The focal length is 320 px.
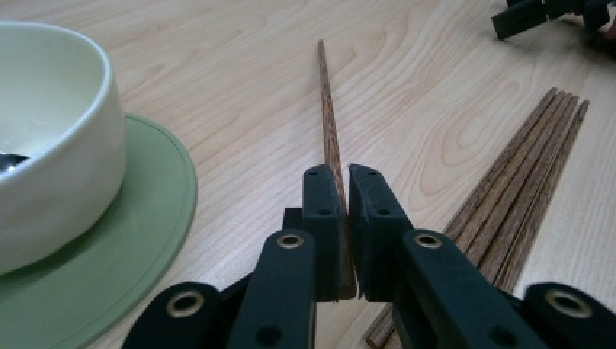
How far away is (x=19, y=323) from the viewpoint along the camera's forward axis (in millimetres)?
127

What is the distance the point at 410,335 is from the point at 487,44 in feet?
1.062

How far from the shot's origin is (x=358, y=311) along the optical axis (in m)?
0.138

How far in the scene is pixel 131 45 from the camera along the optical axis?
0.274 m

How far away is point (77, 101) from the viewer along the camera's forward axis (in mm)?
164

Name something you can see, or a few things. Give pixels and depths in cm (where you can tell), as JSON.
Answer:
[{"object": "single brown chopstick", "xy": [327, 109]}, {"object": "green coaster", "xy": [144, 240], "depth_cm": 15.2}, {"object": "cream bowl", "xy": [51, 167], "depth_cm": 10.0}]

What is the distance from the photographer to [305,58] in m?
0.271

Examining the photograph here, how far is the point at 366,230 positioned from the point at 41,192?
4.11 inches

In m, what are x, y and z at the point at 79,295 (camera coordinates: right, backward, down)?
(-0.098, -0.134, 0.052)

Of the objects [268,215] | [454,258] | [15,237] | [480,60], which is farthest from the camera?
[480,60]

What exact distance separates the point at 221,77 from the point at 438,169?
0.569 ft

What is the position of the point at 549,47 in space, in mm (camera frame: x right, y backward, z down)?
(235, -304, -124)

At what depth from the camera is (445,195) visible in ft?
0.598

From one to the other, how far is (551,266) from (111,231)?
0.717ft

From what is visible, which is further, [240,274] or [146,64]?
[146,64]

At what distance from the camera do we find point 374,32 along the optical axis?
0.307 m

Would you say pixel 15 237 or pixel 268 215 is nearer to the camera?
pixel 15 237

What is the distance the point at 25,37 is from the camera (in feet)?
0.492
